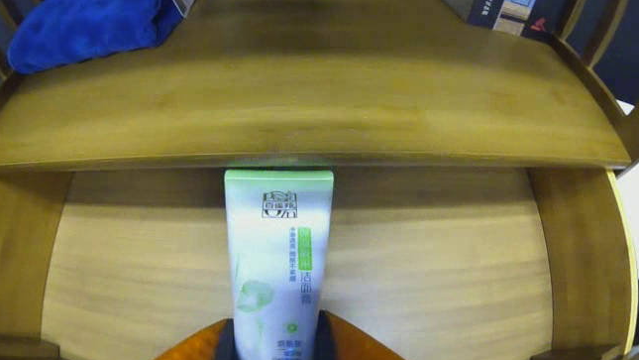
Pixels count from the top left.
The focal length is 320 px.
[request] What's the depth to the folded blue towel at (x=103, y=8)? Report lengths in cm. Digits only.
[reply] 19.1
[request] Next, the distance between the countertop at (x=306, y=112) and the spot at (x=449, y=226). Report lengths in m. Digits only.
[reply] 0.194
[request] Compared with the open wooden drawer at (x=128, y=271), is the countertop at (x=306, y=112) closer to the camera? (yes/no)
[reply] yes
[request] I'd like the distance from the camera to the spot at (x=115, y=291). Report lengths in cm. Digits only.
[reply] 24.7
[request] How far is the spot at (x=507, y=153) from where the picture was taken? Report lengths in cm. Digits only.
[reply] 18.2
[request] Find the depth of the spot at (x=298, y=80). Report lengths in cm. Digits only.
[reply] 20.9
